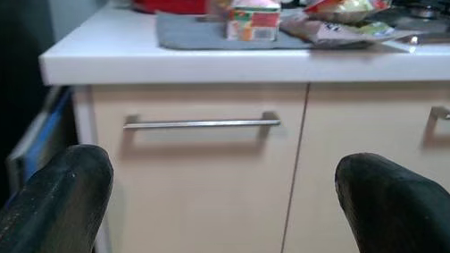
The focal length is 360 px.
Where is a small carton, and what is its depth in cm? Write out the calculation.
Pixel: (254, 11)
Endpoints: (232, 3), (280, 6)
Size in pixels = sqrt((280 - 232)**2 + (6 - 3)**2) = 48 px
Physical size ~ 6.5 cm
Depth = focal length * physical size / size in pixels = 360 * 6.5 / 48 = 48.8 cm
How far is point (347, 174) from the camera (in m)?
0.096
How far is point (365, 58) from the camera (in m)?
0.473
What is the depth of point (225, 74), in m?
0.464
